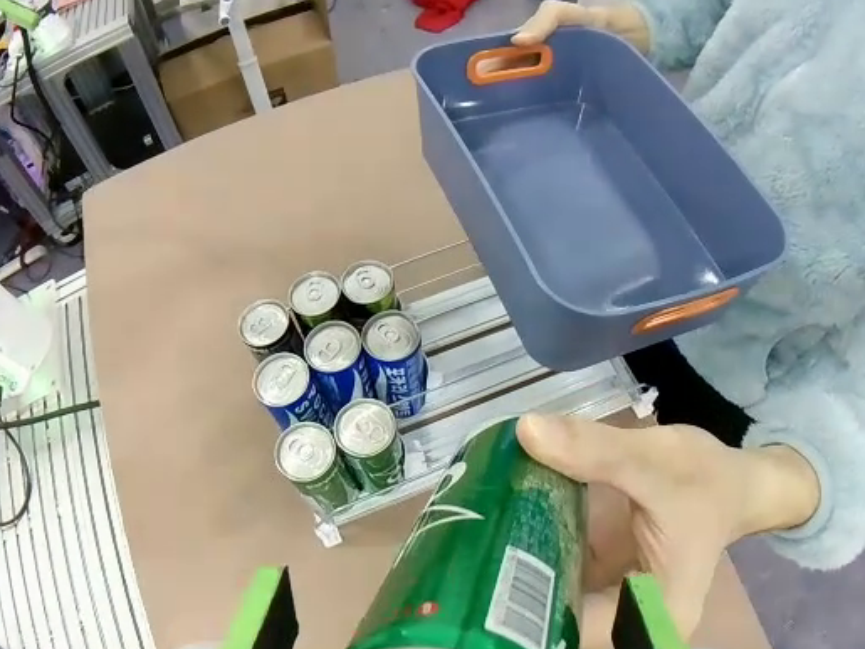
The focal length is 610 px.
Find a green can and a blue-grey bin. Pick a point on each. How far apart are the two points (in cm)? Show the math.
Green can: at (304, 456), depth ≈ 48.7 cm
Blue-grey bin: at (615, 224), depth ≈ 45.6 cm
Difference in the image plane ≈ 31.3 cm
Depth difference = 48.7 - 45.6 = 3.1 cm
Straight-line distance = √(difference in the image plane² + depth difference²) = √(31.3² + 3.1²) = 31.5 cm
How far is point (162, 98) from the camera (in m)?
1.552
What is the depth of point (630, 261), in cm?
44.3
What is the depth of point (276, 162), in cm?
80.8
